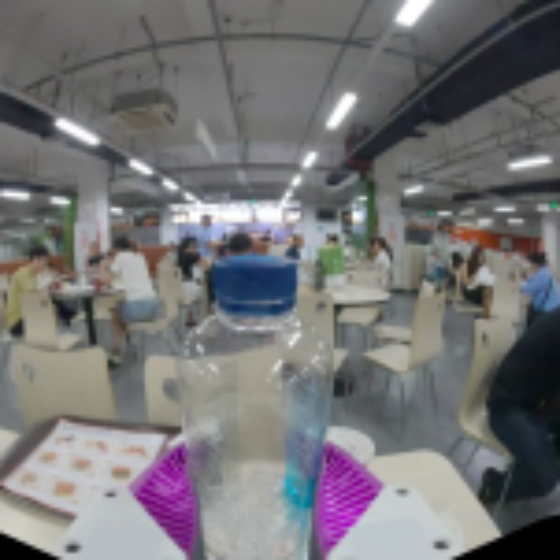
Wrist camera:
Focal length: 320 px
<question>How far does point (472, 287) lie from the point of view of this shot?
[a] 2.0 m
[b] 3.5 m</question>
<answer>[b]</answer>
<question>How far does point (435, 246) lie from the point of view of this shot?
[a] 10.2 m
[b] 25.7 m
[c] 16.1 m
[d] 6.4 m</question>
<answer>[d]</answer>
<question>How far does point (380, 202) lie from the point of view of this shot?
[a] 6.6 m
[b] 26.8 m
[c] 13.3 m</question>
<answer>[a]</answer>
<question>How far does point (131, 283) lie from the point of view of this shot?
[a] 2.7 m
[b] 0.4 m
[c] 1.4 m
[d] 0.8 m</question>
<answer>[a]</answer>
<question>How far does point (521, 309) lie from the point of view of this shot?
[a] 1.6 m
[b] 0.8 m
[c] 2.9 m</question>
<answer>[c]</answer>
